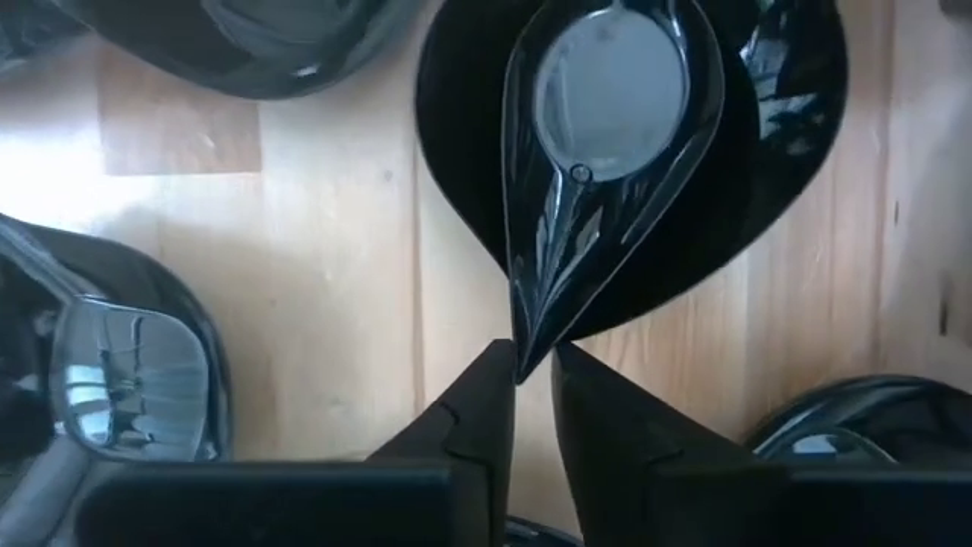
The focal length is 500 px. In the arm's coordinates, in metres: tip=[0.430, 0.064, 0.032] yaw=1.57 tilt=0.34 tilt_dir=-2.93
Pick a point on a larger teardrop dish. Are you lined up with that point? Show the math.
Larger teardrop dish: at (775, 167)
Spot straight below the gripper: (534, 357)
Offset right in the picture ~ 0.052 m
Offset up in the picture ~ 0.042 m
Picture right, in the arm's axes = (cos(yaw), sin(yaw)) = (cos(1.57), sin(1.57)) = (0.001, 1.000)
Picture up, in the arm's axes = (-sin(yaw), cos(yaw)) = (-1.000, 0.001)
Move = offset right * picture right + offset up * picture up = 0.052 * (0.001, 1.000) + 0.042 * (-1.000, 0.001) = (-0.042, 0.052) m
New position = tip + move = (0.430, 0.064) + (-0.042, 0.052) = (0.388, 0.116) m
Length of the move = sqrt((-0.042)**2 + 0.052**2) = 0.067 m
Lined up (within 0.02 m)? 0.067 >= 0.02, so no
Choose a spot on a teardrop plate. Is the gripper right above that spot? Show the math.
Teardrop plate: at (599, 137)
Spot straight below the gripper: (534, 357)
Offset right in the picture ~ 0.013 m
Offset up in the picture ~ 0.047 m
Picture right, in the arm's axes = (cos(yaw), sin(yaw)) = (cos(1.57), sin(1.57)) = (0.001, 1.000)
Picture up, in the arm's axes = (-sin(yaw), cos(yaw)) = (-1.000, 0.001)
Move = offset right * picture right + offset up * picture up = 0.013 * (0.001, 1.000) + 0.047 * (-1.000, 0.001) = (-0.047, 0.013) m
New position = tip + move = (0.430, 0.064) + (-0.047, 0.013) = (0.383, 0.077) m
Length of the move = sqrt((-0.047)**2 + 0.013**2) = 0.049 m
Lined up (within 0.02 m)? 0.049 >= 0.02, so no
